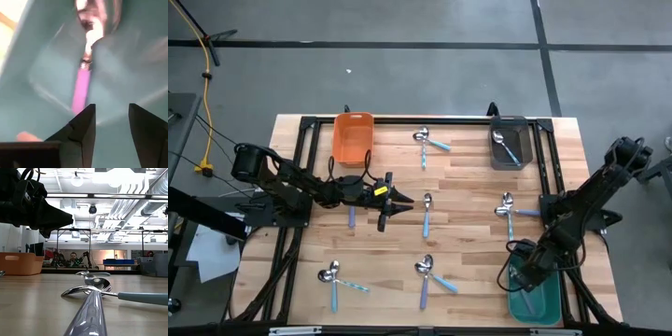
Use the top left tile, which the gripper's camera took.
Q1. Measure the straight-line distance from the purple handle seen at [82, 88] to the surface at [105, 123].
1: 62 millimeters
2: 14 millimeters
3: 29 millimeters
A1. 1

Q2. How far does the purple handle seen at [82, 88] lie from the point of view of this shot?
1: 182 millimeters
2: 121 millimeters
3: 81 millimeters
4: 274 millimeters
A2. 1

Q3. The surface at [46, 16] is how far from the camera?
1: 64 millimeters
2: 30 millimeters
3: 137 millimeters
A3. 3

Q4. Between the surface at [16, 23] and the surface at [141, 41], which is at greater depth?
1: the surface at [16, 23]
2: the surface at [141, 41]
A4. 1

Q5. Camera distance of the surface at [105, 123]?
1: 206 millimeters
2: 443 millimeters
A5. 1

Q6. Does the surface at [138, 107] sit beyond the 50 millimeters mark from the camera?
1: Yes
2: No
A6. 1

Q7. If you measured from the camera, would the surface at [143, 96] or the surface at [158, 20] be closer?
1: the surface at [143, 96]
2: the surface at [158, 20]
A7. 2

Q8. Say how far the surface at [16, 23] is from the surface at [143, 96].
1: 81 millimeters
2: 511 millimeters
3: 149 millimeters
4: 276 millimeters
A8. 3

